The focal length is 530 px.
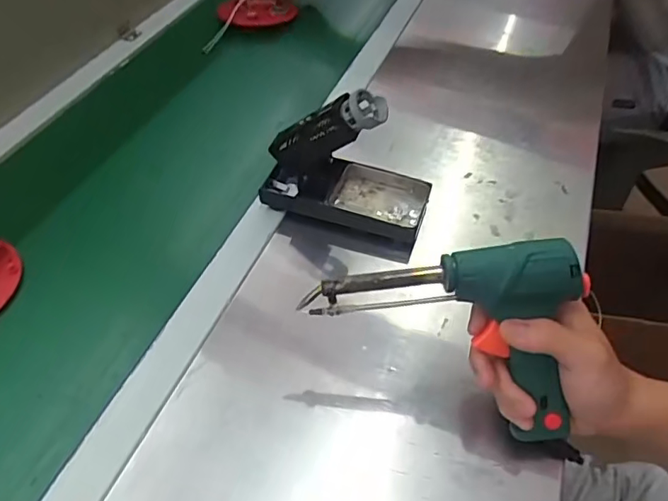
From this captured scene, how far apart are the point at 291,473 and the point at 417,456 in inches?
3.66

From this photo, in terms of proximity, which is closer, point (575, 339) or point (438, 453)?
point (575, 339)

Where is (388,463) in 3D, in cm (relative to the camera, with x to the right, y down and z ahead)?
(4.0, 15.6, 39.0)

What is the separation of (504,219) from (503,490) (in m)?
0.282

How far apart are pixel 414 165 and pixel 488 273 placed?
31.5 centimetres

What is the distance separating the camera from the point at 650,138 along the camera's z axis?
113.0 cm

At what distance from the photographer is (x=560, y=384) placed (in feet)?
1.223

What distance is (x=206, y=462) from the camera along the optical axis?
38.3 cm

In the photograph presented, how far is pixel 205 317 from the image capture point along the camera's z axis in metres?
0.655

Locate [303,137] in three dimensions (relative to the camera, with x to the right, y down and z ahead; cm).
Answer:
(-3.0, -10.9, 51.6)

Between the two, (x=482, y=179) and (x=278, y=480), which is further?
(x=482, y=179)

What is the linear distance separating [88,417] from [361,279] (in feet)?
0.801

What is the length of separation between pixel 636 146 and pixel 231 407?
1.095m

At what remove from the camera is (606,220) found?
3.601 feet

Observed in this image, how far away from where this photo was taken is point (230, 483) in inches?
14.79

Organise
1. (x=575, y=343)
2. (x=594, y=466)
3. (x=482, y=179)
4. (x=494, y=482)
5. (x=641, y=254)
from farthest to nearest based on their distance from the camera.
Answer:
(x=641, y=254) > (x=482, y=179) > (x=594, y=466) > (x=494, y=482) > (x=575, y=343)

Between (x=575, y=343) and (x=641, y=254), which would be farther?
(x=641, y=254)

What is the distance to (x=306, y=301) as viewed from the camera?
0.380m

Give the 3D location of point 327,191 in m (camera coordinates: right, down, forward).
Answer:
(-0.006, -0.063, 0.568)

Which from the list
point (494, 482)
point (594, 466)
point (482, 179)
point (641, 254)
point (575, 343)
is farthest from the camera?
point (641, 254)

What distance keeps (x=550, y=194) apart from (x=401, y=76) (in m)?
0.503

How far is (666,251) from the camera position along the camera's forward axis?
119.3 centimetres

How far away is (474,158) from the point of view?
634mm
